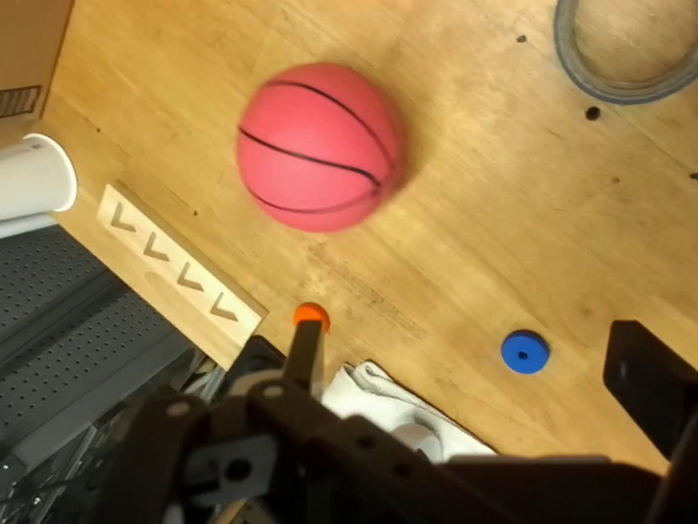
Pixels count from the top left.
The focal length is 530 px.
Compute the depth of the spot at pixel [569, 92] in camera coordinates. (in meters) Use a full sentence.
The range from the camera to the spot at pixel [569, 92] is 0.358 meters.

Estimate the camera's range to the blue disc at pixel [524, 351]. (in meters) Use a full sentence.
From where the picture was taken, the blue disc at pixel [524, 351] is about 0.436 meters away.

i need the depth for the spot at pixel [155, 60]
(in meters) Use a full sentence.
Looking through the camera, the spot at pixel [155, 60] is about 0.490 meters away.

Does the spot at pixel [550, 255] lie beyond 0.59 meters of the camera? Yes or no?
no

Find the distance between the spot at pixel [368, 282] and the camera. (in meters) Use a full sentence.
The photo places the spot at pixel [368, 282] at a depth of 0.486 meters.

